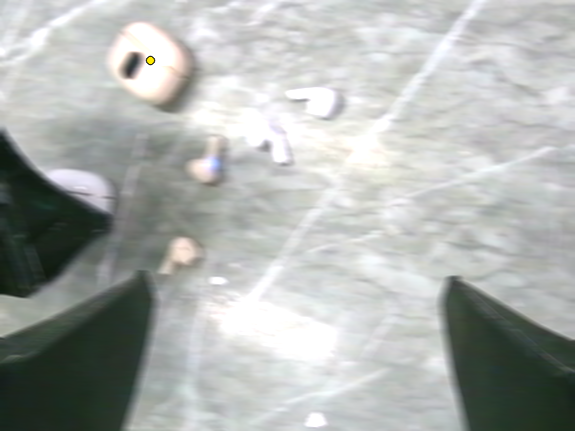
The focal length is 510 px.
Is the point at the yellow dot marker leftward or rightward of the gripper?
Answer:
Left.
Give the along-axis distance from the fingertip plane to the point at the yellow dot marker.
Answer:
Around 20.9 centimeters.
